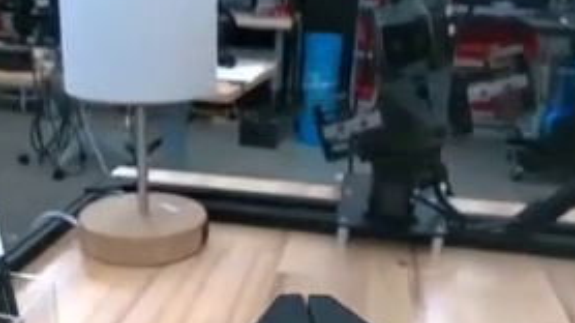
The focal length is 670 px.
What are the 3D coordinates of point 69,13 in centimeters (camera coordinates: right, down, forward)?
(-20.7, -13.9, 63.3)

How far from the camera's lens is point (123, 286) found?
2.043 ft

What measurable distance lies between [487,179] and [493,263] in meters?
2.739

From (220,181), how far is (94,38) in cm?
32.8

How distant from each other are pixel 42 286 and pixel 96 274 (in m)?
0.055

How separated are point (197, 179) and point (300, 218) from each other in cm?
19.1

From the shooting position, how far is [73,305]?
1.907ft

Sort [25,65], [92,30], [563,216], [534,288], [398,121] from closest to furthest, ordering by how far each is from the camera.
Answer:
[398,121] < [92,30] < [534,288] < [563,216] < [25,65]

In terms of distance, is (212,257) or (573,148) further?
(573,148)

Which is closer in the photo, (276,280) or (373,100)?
(373,100)

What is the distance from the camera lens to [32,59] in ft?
6.843

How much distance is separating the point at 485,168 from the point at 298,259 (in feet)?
9.826

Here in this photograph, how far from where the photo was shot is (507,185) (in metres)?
3.268

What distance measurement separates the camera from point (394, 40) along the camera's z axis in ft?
1.884

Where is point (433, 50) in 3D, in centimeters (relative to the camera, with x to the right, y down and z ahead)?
(11.9, -9.1, 57.1)

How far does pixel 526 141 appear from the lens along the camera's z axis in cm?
366.1

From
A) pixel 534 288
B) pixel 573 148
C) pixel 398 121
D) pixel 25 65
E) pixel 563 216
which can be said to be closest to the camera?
pixel 398 121

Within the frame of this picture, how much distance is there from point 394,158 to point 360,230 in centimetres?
9.0

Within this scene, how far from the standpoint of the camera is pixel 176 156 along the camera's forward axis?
2.409 meters

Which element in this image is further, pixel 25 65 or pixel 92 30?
pixel 25 65

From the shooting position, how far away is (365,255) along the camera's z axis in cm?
72.9

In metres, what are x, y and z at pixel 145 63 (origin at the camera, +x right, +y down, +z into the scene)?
(-0.133, -0.091, 0.629)

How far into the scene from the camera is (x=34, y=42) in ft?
7.493
